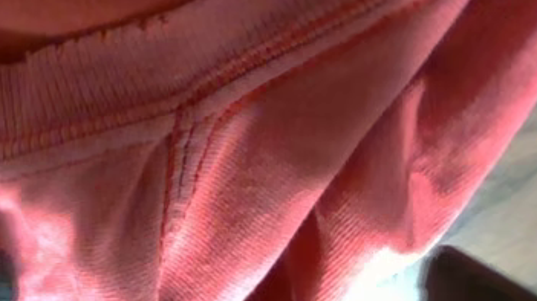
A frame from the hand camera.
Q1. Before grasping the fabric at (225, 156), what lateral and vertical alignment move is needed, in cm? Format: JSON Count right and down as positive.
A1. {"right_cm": 0.2, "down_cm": -2.4}

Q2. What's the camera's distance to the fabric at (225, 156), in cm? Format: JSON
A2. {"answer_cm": 8.9}

